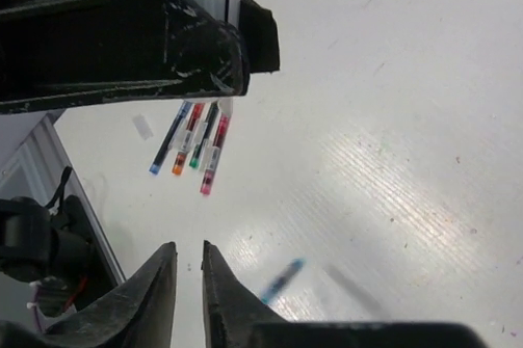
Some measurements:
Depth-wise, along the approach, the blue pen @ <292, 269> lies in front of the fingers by 5.1 in.
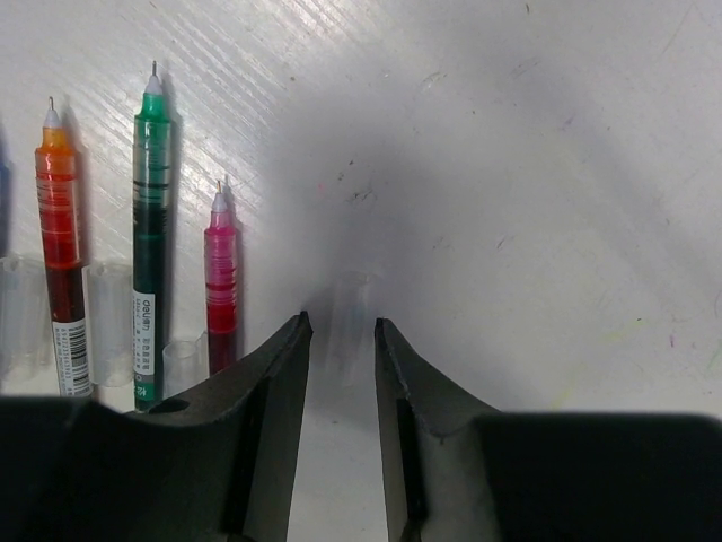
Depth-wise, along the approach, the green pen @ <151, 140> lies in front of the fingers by 0.8 in.
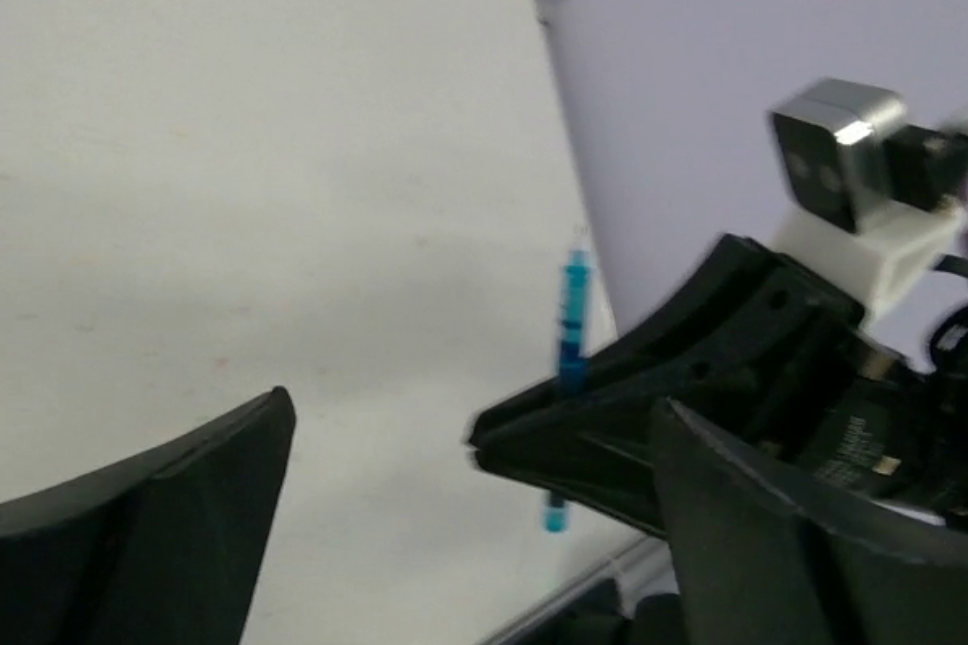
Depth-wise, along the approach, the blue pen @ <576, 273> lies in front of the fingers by 2.3 in.
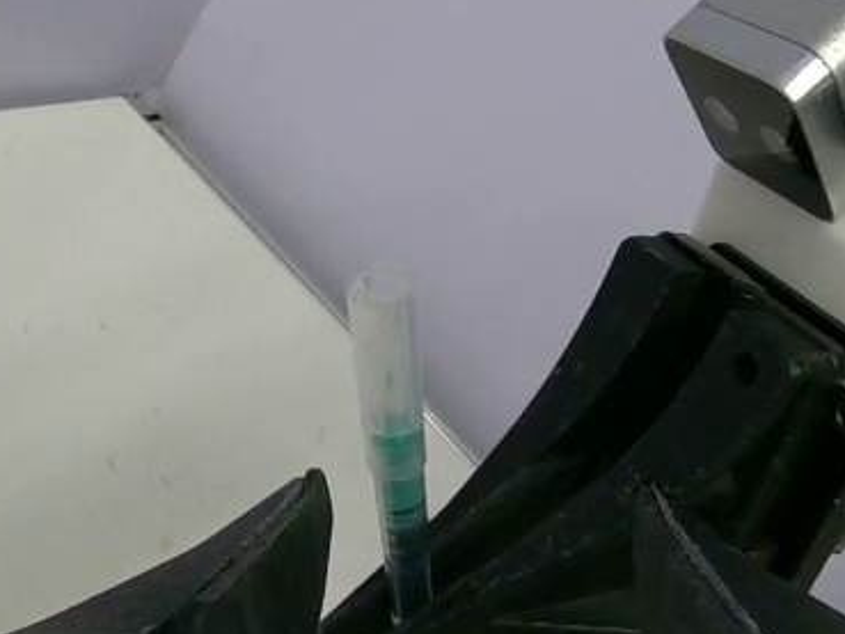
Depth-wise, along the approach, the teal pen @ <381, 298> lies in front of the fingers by 0.8 in.
